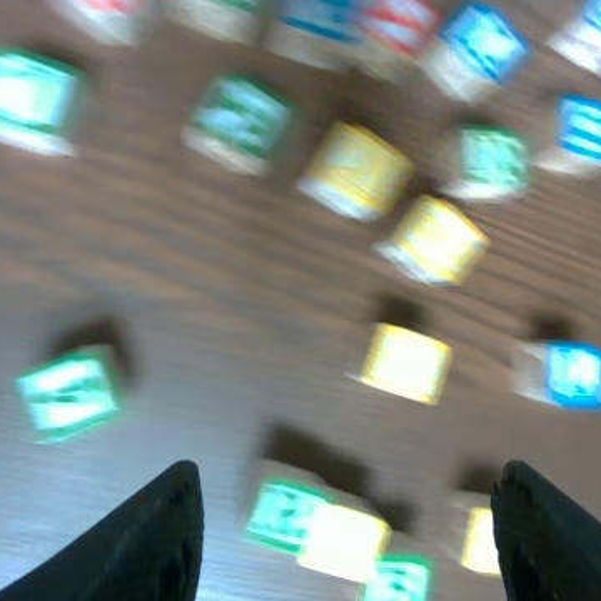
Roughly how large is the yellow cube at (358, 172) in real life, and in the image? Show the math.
Real span ≈ 4.0 cm
Opposite edges: (336, 211), (378, 139)
Span in pixels = √((378 - 336)² + (211 - 139)²) = 83 px
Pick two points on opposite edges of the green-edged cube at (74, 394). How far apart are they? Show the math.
Real span ≈ 2.9 cm
Opposite edges: (59, 359), (89, 426)
Span in pixels = √((89 - 59)² + (426 - 359)²) = 73 px
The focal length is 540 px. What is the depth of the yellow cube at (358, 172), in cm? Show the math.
Depth = focal length × real span / span in pixels = 540 × 4.0 / 83 = 26.0 cm
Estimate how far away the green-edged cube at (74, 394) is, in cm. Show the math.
Depth = focal length × real span / span in pixels = 540 × 2.9 / 73 = 21.5 cm
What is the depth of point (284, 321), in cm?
27.1
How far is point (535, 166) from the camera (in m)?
0.312
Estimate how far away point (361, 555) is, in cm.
24.9
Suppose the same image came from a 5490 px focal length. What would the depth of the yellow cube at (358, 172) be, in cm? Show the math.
Depth = focal length × real span / span in pixels = 5490 × 4.0 / 83 = 264.6 cm
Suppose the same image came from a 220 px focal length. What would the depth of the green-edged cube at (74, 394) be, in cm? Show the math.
Depth = focal length × real span / span in pixels = 220 × 2.9 / 73 = 8.7 cm
